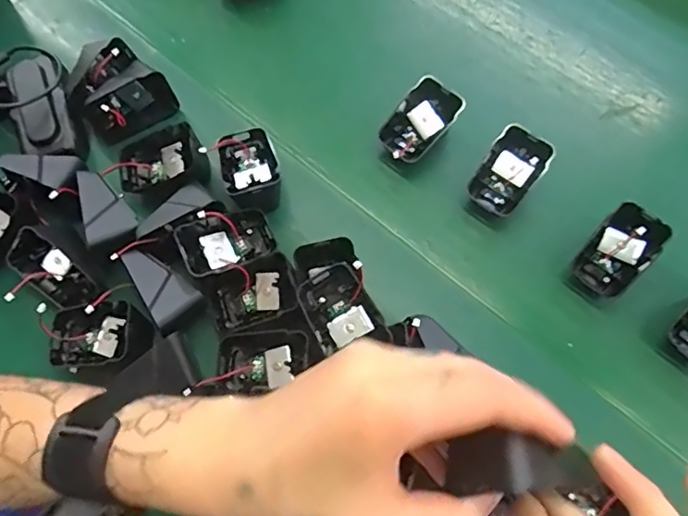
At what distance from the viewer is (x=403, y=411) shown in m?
0.194

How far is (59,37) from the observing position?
50.6 centimetres

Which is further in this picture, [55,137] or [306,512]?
[55,137]

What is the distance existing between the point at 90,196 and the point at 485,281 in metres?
0.310

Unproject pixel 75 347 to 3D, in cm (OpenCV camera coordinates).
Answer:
(-19.6, 6.5, 39.4)

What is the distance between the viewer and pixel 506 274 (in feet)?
1.419

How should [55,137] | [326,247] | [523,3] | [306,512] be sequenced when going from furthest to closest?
[523,3] → [55,137] → [326,247] → [306,512]

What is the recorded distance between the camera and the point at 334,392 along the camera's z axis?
20.6 centimetres

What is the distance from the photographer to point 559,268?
0.434 meters

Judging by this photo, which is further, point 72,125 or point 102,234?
point 72,125

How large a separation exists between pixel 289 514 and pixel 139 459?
0.246 feet

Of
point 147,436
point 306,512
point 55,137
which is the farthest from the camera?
point 55,137

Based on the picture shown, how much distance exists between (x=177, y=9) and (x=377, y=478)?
1.671ft

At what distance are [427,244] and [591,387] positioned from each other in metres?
0.160

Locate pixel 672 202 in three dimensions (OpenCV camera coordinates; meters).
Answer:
(0.272, -0.046, 0.448)

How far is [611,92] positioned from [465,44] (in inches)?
5.50

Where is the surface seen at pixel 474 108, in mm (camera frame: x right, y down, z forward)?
(118, -134, 486)

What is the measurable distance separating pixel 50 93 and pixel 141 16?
14.7cm

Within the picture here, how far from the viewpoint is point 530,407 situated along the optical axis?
0.675 feet

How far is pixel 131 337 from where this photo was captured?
0.375 meters

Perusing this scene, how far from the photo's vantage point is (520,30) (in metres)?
0.517

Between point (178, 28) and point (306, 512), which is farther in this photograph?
point (178, 28)

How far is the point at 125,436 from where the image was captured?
0.243 m
